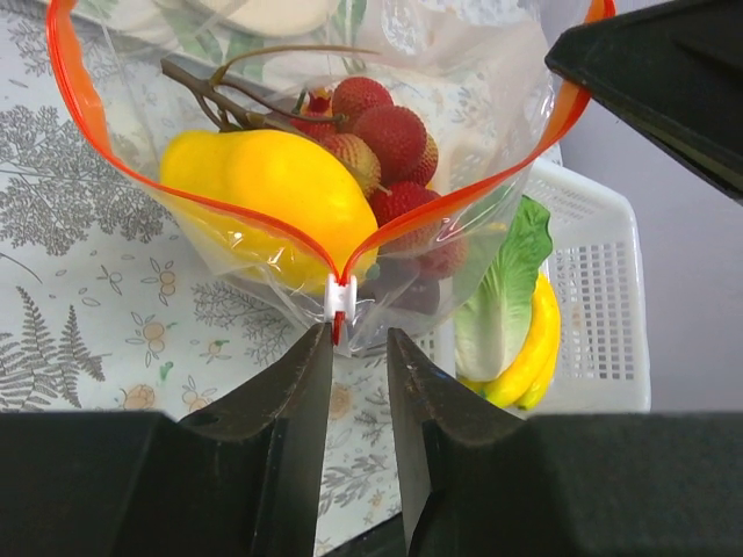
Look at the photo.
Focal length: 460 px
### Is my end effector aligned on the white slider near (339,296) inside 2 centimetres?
Yep.

